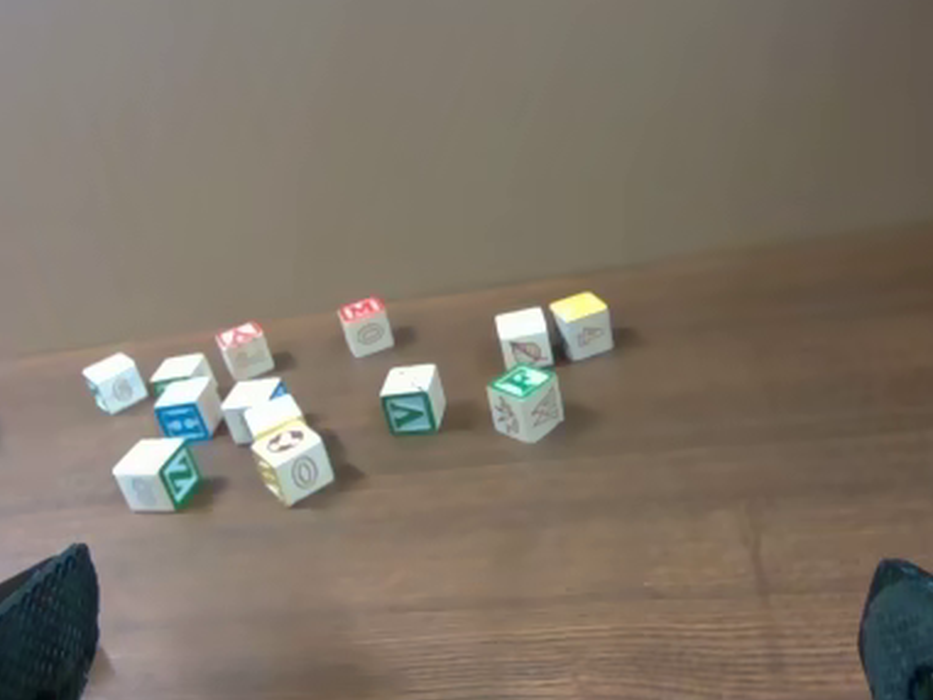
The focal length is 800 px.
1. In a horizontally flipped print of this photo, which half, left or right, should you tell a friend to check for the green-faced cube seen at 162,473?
right
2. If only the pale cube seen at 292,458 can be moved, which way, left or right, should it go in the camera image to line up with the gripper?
right
